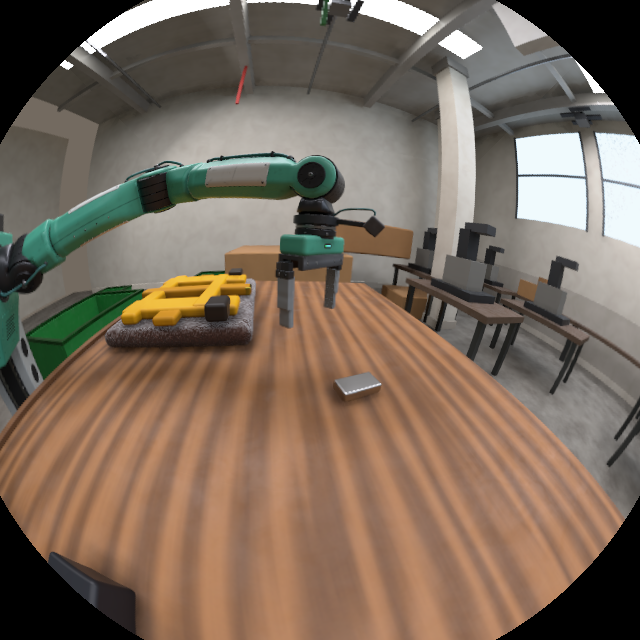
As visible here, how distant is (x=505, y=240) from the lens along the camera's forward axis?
11.289 ft

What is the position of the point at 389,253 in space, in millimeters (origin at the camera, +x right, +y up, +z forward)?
(991, 948, 2934)

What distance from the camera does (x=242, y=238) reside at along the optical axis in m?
3.96

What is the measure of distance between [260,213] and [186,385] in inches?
167.62

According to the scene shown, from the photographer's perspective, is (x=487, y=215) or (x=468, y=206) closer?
(x=468, y=206)

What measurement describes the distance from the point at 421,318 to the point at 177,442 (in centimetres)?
338.4

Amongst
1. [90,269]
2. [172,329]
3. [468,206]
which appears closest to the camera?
[172,329]

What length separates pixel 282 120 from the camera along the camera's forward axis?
3094 millimetres

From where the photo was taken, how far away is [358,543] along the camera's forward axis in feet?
0.40

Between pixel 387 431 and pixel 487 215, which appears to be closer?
pixel 387 431

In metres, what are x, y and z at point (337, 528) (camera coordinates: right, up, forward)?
(0.016, -0.193, 0.138)

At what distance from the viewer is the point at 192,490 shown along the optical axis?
15.2cm

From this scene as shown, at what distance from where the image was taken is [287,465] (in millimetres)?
205

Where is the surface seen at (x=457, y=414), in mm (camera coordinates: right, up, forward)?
(218, -150, 280)

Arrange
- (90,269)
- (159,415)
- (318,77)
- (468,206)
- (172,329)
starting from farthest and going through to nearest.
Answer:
(90,269)
(318,77)
(468,206)
(172,329)
(159,415)

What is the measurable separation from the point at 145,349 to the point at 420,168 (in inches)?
227.10

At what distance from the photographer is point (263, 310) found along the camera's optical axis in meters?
0.64

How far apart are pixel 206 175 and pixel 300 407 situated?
41.3cm

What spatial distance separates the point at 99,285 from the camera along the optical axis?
3460 millimetres

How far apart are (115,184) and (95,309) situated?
3632 millimetres

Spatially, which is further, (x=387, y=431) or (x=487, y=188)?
(x=487, y=188)

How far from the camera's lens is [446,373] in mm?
388

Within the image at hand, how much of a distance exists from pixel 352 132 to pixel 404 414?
518.1cm
